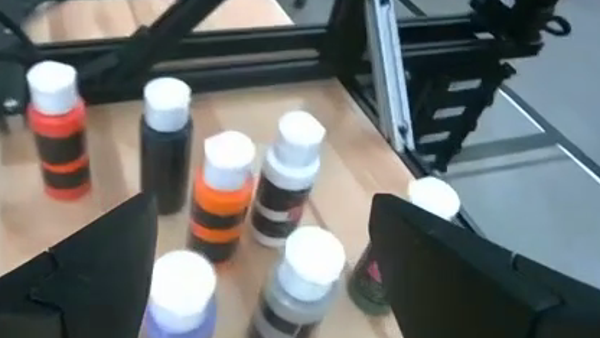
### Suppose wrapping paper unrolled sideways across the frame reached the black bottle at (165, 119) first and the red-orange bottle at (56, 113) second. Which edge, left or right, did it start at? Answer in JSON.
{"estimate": "right"}

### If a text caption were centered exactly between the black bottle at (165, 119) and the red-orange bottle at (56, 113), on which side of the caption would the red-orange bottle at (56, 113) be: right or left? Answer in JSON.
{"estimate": "left"}

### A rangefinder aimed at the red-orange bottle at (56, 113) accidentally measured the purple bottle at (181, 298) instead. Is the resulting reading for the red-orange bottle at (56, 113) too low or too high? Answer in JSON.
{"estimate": "too low"}

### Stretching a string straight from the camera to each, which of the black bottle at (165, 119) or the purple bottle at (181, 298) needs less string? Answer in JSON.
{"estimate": "the purple bottle"}

